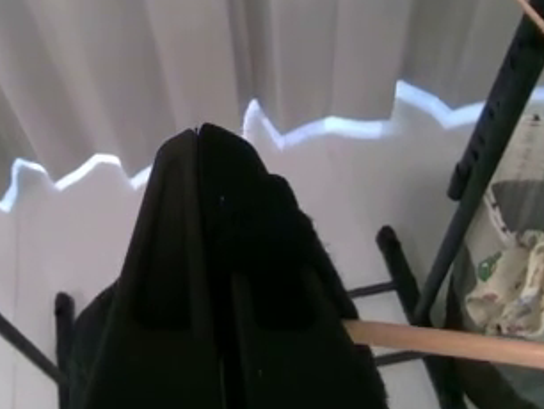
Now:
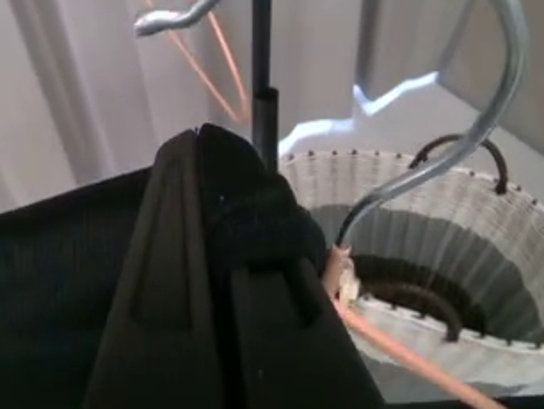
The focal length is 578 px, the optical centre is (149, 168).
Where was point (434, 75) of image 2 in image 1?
out of view
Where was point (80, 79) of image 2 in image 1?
out of view
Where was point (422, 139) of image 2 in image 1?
out of view
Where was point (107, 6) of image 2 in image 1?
out of view
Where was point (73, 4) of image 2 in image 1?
out of view
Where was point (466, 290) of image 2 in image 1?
out of view
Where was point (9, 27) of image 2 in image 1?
out of view
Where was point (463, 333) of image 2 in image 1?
out of view
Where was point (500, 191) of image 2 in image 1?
out of view
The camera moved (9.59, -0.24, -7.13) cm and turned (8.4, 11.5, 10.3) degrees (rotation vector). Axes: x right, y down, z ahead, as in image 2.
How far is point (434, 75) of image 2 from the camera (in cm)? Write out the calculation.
In image 1: out of view, so can't triangulate
Depth: about 164.5 cm
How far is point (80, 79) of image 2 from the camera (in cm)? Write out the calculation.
In image 1: out of view, so can't triangulate
Depth: about 112.3 cm
